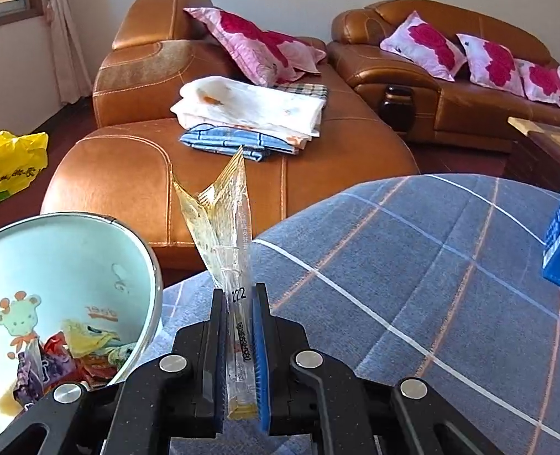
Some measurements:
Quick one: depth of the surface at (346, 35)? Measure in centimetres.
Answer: about 193.3 centimetres
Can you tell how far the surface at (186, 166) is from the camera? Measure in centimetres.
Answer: about 77.9 centimetres
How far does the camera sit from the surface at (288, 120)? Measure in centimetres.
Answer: about 86.6 centimetres
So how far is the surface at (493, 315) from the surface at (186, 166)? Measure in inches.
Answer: about 28.4 inches
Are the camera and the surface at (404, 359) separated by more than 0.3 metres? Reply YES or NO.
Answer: NO
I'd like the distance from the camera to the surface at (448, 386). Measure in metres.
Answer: about 0.156 metres
